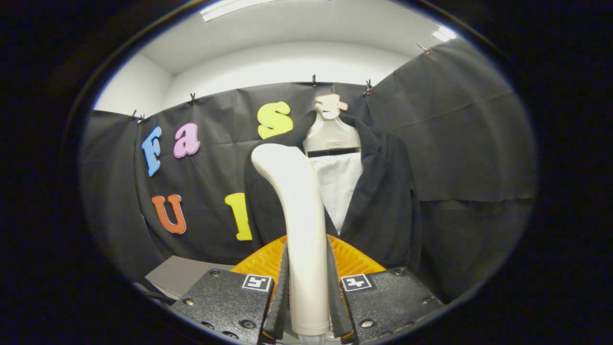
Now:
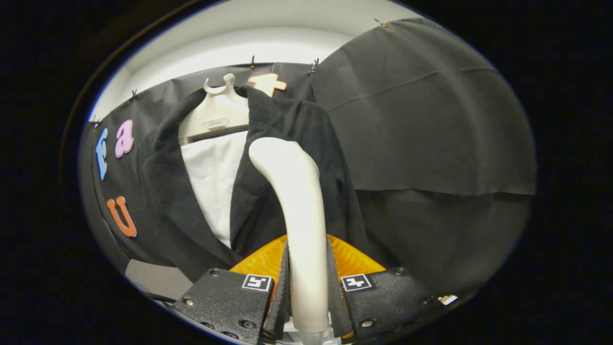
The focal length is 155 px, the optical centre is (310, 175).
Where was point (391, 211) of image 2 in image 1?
[436, 218]
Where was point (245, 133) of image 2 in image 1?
[359, 154]
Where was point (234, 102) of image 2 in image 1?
[345, 128]
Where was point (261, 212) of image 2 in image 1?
[368, 211]
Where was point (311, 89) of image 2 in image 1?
[367, 110]
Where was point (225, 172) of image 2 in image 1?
[346, 181]
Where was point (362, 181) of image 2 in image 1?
[420, 193]
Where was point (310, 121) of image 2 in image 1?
[395, 148]
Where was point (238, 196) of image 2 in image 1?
[357, 197]
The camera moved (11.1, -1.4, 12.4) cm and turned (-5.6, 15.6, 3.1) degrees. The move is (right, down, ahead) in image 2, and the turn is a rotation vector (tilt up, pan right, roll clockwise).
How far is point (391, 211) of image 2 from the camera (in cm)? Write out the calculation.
In image 1: (436, 218)
Lens distortion: too large to triangulate
Estimated depth ≈ 48.8 cm
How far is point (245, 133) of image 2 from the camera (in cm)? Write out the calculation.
In image 1: (359, 154)
Lens distortion: too large to triangulate
Estimated depth ≈ 21.4 cm
